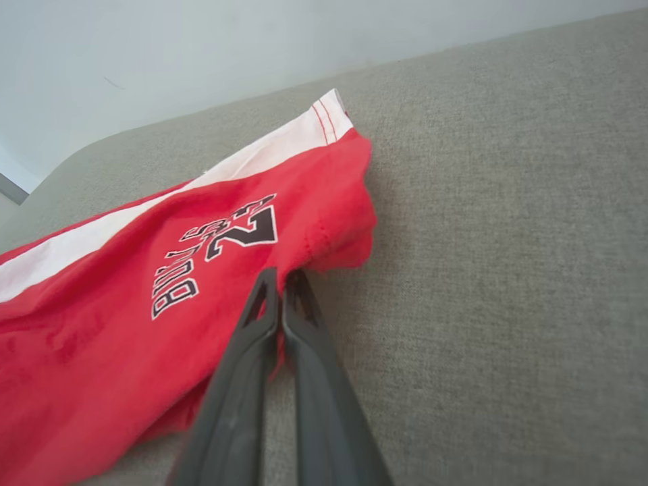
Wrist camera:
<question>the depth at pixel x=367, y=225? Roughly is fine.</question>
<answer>approx. 120 mm</answer>
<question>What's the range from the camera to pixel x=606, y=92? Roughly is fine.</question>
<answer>approx. 159 mm</answer>
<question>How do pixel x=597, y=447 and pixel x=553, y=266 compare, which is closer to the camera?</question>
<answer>pixel x=597, y=447</answer>
